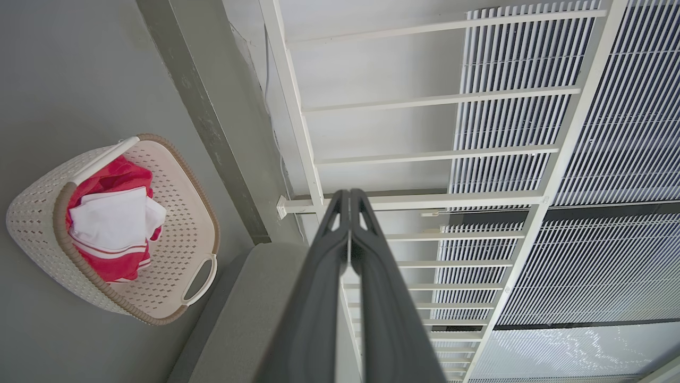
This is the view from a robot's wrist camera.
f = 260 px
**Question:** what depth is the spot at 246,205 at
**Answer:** 86.4 cm

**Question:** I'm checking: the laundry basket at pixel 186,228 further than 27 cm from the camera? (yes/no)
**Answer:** yes

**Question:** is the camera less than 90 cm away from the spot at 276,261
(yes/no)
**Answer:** yes

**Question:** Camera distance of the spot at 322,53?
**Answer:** 92.6 cm

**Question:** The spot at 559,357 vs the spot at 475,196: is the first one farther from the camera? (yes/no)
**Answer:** yes

